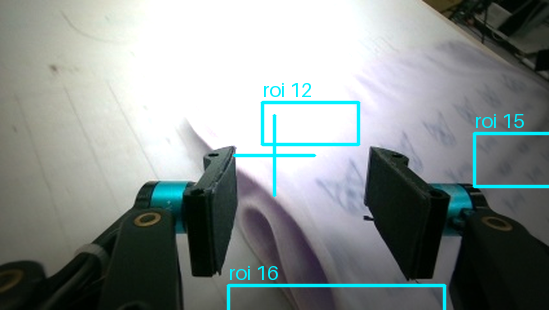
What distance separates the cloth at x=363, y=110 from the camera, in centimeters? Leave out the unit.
21.5
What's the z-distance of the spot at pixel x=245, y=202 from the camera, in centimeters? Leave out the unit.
12.1
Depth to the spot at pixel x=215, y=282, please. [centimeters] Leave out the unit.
11.2
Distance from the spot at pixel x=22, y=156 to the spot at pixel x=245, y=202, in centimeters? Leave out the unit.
9.5
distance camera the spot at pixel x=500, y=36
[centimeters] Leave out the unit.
252.5
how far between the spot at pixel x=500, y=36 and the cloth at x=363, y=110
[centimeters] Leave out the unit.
321.2
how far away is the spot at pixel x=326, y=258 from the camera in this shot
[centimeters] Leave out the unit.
9.9
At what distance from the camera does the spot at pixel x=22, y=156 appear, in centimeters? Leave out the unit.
11.7
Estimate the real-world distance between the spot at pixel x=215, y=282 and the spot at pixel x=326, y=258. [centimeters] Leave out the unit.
4.6
